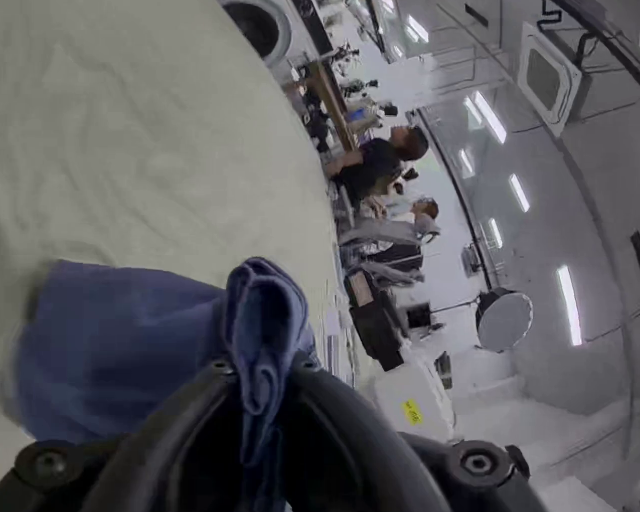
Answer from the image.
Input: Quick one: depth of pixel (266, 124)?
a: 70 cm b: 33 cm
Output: a: 70 cm
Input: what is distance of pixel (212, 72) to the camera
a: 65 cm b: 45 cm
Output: b: 45 cm
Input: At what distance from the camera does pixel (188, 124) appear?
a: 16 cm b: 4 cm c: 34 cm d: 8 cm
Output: c: 34 cm
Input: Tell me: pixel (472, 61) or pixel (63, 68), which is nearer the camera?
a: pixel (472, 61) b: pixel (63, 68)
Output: b: pixel (63, 68)
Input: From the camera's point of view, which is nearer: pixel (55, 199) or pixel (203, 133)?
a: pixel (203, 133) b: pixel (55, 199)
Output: b: pixel (55, 199)
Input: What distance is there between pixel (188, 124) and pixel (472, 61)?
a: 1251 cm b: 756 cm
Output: b: 756 cm
